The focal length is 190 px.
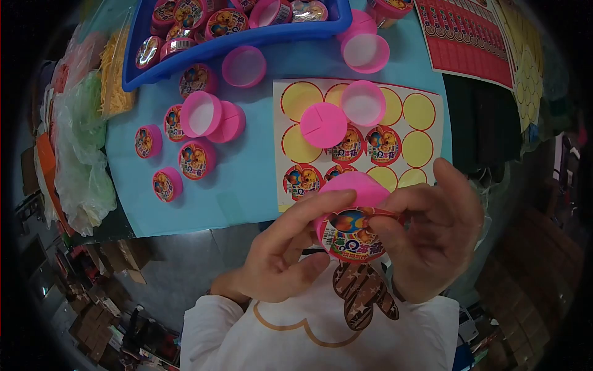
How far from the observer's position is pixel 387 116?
257 millimetres

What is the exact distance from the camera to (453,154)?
0.872ft

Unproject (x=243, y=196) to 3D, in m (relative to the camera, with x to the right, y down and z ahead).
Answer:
(-0.100, 0.010, 0.306)

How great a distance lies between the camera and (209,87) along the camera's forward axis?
9.37 inches

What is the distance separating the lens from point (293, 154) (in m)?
0.285

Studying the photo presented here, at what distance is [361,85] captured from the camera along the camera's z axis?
0.222 m

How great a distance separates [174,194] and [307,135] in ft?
0.852

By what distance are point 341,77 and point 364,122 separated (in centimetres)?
7.7

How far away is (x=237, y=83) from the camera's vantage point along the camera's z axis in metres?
0.227

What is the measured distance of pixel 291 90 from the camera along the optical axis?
24.0cm

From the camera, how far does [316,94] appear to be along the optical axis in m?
0.249

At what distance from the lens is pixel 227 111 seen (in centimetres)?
24.1

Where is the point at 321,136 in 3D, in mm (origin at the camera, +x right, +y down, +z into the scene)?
(24, -73, 249)

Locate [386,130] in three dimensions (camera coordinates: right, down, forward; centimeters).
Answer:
(12.9, -9.4, 26.4)

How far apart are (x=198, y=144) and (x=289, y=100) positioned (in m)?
0.154

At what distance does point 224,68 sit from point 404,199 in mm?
280

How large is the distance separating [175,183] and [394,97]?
0.399 m
